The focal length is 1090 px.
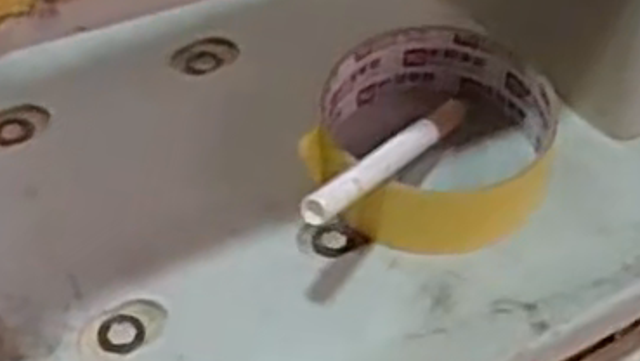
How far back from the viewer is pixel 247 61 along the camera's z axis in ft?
1.399

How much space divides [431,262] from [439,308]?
0.71 inches

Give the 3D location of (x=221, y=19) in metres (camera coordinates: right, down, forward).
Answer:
(-0.039, -0.064, 0.436)

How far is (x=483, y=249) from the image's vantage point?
14.23 inches

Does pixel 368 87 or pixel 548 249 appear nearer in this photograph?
pixel 548 249

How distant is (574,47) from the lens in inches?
15.39

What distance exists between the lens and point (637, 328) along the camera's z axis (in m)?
0.409

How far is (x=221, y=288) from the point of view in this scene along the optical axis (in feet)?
1.154

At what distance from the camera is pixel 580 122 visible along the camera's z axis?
0.395 metres

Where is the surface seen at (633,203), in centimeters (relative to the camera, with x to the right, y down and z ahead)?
(10.9, 0.8, 37.3)

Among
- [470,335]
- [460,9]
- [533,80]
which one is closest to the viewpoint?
[470,335]

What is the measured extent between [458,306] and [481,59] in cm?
9.7

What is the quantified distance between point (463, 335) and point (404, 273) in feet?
0.098

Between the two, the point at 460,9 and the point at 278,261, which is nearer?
the point at 278,261

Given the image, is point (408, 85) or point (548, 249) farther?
point (408, 85)

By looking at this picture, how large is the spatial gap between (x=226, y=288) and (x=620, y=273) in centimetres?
12.8

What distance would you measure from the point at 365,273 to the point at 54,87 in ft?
0.464

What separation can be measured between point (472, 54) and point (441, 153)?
3.8 centimetres

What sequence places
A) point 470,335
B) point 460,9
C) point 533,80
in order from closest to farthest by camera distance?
point 470,335
point 533,80
point 460,9

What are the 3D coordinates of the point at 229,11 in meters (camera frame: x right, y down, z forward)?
(-0.036, -0.067, 0.438)

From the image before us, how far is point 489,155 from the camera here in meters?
0.389

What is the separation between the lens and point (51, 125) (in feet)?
1.323

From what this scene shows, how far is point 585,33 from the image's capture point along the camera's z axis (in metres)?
0.384
